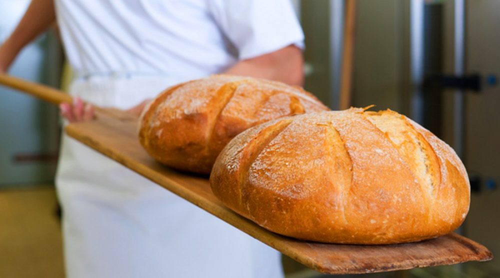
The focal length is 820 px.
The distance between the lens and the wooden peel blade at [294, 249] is 908 millimeters.
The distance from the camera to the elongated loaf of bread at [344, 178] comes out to 929 millimeters.
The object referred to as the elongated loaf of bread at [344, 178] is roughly 294 millimeters long.
